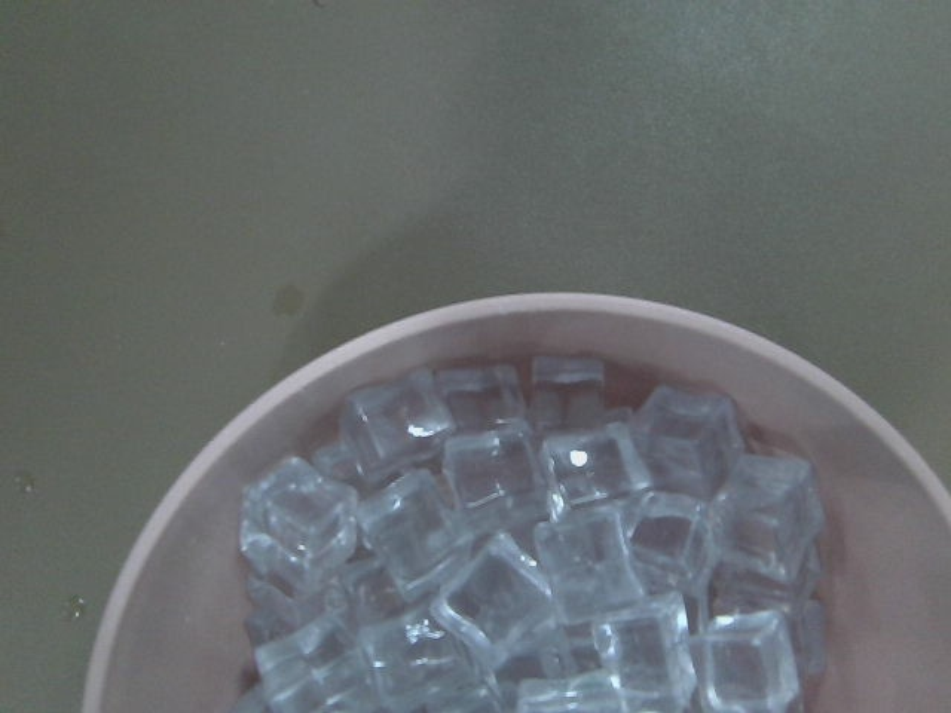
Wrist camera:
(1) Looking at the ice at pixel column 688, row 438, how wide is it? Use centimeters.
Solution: 2.8
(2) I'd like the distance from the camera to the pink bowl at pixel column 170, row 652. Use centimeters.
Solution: 16.9
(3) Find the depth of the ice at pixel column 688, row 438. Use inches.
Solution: 7.2
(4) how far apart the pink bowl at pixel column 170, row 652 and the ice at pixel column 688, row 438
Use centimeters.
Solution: 14.2
